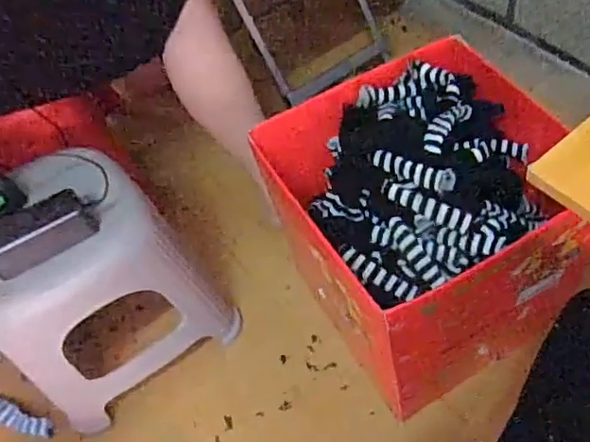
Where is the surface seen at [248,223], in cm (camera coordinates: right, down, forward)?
(-9.0, 0.7, 127.3)

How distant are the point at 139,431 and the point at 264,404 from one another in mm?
202

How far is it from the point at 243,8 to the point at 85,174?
62.1 cm

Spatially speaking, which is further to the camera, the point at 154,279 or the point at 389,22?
the point at 389,22

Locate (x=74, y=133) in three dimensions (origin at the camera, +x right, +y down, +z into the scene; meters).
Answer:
(-0.374, -0.151, 1.120)

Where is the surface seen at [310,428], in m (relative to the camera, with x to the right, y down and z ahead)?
(0.029, 0.338, 0.936)

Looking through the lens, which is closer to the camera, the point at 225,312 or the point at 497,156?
the point at 497,156

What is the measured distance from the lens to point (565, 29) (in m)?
1.217

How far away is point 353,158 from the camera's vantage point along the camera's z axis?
2.557ft

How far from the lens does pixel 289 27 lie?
1371mm

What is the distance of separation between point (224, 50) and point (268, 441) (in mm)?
668

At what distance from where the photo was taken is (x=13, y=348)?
0.910m

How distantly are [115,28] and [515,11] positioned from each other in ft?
2.829

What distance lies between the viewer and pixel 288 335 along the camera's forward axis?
41.28 inches

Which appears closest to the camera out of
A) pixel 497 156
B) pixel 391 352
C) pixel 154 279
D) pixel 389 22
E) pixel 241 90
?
pixel 391 352

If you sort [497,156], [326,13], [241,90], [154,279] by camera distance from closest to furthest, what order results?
[497,156] → [154,279] → [241,90] → [326,13]

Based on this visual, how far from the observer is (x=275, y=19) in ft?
4.437

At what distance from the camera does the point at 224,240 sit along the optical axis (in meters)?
1.261

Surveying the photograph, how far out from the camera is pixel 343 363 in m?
1.006

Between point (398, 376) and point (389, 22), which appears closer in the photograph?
point (398, 376)

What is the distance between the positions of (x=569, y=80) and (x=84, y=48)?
1034 mm

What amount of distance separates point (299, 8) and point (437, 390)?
3.010 feet

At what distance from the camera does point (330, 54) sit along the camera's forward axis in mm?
1418
